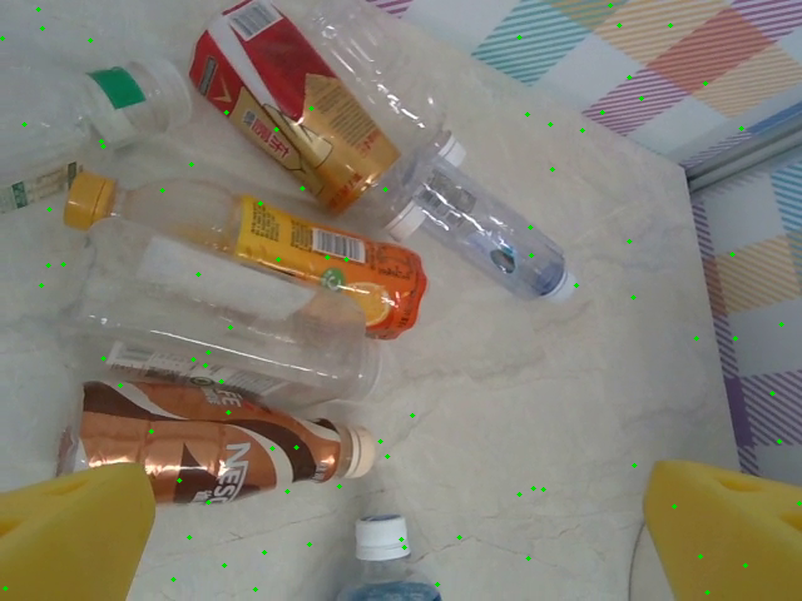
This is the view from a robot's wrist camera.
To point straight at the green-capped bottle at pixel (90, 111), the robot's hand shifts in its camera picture up.
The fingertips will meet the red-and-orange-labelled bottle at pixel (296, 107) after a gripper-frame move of six centimetres left, five centimetres up and twenty-six centimetres forward.
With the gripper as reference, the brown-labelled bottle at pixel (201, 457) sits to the left.
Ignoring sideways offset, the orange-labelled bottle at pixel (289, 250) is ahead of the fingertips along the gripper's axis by nineteen centimetres.
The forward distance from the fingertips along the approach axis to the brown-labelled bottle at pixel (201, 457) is ten centimetres.
